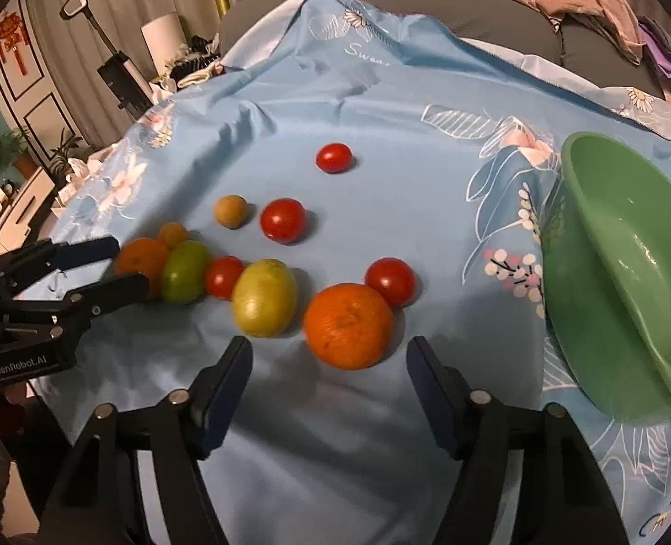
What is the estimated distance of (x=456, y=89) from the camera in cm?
30.6

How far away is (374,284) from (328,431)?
0.251ft

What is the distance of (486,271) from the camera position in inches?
5.55

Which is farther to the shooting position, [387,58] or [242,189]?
[387,58]

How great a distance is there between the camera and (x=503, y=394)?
0.10 m

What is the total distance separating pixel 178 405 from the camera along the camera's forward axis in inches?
2.63

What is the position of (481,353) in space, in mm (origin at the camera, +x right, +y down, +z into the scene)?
(70, 38, 116)

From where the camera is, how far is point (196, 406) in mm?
67

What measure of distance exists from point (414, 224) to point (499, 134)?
133 mm

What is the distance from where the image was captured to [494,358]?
11.0cm

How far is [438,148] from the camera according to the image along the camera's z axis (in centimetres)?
22.7

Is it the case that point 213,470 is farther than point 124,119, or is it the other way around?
point 124,119

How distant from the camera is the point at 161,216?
0.654 feet

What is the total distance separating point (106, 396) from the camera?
0.12 meters

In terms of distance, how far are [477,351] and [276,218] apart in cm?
14.0

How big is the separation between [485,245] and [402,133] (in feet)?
0.48

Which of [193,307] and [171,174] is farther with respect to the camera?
[171,174]

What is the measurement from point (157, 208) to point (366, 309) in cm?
19.1

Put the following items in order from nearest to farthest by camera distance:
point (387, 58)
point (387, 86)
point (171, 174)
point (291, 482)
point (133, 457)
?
point (133, 457) < point (291, 482) < point (171, 174) < point (387, 86) < point (387, 58)

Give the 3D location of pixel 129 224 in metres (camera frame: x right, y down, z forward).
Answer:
(-0.214, -0.049, 0.231)

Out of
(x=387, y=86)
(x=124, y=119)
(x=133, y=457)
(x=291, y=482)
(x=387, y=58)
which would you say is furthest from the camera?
(x=124, y=119)

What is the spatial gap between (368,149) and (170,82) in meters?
0.62

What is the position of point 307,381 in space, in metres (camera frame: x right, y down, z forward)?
(-0.014, 0.055, 0.134)
